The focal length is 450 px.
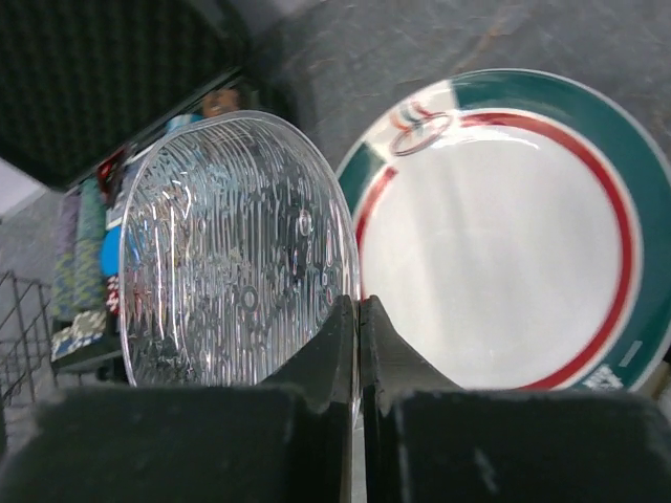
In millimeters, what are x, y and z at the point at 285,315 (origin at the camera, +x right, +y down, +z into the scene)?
(-19, 25, 177)

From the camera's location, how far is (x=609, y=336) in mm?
198

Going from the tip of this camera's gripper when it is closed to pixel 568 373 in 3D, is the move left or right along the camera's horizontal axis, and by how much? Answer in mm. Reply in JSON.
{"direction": "right", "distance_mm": 103}

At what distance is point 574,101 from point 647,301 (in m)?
0.103

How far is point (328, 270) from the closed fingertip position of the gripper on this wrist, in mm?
21

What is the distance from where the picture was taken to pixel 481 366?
23.7 cm

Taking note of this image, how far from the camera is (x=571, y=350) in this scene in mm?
209

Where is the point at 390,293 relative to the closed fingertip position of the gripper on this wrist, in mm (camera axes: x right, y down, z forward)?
(26, 9, 127)

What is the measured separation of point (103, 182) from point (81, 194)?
54mm

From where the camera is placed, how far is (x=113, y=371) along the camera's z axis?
1.421ft

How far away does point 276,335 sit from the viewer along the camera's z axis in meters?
0.179

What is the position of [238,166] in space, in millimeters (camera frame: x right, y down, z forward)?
(-37, -33, 176)

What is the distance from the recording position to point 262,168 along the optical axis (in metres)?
0.172

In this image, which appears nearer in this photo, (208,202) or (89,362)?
(208,202)

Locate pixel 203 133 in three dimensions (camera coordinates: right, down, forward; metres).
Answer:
(-0.050, -0.045, 0.178)

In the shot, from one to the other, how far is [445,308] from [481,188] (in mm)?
71

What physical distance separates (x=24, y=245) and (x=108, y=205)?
1.291ft

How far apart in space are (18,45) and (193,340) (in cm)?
37.0

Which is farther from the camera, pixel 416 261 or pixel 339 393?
pixel 416 261

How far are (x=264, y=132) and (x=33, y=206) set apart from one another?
29.38 inches

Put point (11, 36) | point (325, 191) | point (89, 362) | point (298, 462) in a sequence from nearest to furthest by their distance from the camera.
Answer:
point (298, 462) → point (325, 191) → point (11, 36) → point (89, 362)

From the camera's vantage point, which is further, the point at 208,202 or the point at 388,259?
the point at 388,259

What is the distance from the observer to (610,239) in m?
0.206

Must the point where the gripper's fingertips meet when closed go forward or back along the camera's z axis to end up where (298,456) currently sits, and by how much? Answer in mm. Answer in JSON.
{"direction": "back", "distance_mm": 110}

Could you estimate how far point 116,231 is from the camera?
0.456m

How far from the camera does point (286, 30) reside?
44.5 cm

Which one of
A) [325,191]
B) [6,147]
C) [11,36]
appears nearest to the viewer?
[325,191]
